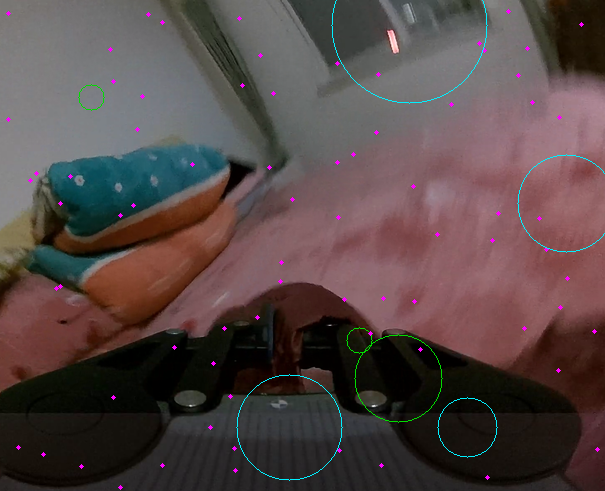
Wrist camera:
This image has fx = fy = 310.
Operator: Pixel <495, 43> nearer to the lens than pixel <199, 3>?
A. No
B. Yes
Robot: B
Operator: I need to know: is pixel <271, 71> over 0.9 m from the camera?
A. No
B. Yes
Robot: B
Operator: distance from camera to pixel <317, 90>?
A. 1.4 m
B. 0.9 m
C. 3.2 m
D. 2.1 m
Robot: D
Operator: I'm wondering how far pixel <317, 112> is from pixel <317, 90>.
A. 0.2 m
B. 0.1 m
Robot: A
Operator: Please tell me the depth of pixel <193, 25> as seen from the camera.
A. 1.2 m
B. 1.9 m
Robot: B
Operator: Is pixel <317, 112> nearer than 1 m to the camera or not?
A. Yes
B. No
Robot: B
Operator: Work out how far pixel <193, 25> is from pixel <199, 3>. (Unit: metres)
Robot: 0.2 m
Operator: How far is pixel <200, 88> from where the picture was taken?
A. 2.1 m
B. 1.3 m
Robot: A
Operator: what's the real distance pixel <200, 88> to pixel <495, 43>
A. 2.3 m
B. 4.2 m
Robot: A
